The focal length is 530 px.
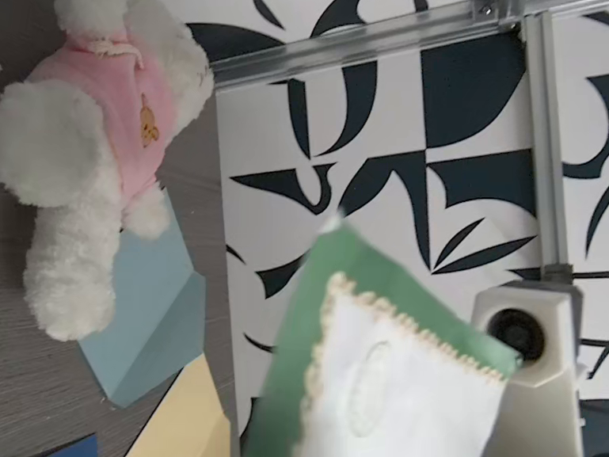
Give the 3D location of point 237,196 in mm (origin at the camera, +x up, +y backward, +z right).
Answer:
(45, -844, -107)

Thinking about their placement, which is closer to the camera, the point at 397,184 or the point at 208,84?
the point at 208,84

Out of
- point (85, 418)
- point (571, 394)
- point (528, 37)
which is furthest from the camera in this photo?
point (528, 37)

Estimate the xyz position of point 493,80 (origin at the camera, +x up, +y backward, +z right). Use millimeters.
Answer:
(180, -747, 249)

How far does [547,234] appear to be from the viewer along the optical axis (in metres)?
0.696

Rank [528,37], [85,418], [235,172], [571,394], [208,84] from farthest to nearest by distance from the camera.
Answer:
1. [235,172]
2. [528,37]
3. [208,84]
4. [85,418]
5. [571,394]

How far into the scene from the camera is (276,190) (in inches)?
32.55

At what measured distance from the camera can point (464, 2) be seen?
737 mm

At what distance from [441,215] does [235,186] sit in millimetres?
315

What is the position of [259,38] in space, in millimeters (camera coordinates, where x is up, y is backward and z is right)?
(245, -771, -66)

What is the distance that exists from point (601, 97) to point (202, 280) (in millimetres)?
549

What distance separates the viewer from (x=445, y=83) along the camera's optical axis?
76.6cm

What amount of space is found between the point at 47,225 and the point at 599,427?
0.682m

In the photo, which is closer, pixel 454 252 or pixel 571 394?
pixel 571 394

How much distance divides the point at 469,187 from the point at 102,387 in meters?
0.527

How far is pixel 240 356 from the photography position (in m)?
0.829

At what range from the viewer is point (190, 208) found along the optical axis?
27.60 inches

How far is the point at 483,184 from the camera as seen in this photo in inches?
29.22

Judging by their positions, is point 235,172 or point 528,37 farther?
point 235,172

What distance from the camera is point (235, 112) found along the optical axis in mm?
853

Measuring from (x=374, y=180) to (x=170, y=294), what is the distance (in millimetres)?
335

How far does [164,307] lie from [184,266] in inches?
2.81

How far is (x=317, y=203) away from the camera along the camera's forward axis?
80.8 cm
